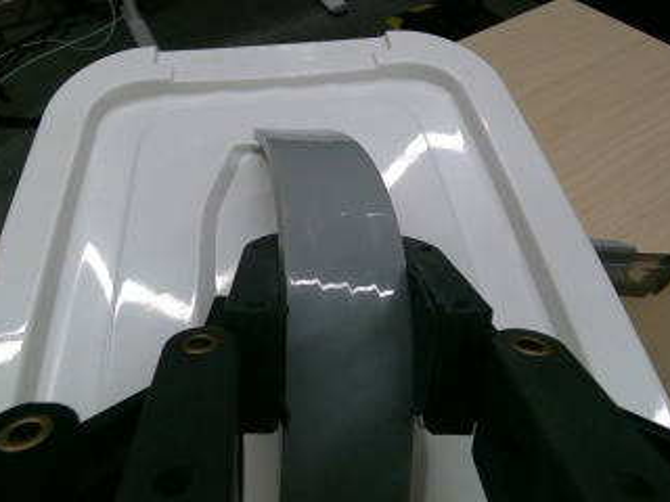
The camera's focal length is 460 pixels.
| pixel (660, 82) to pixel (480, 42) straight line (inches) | 8.0 |
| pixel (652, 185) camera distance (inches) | 17.7 |
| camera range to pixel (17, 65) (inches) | 66.3 |
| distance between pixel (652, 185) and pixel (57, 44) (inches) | 82.5 |
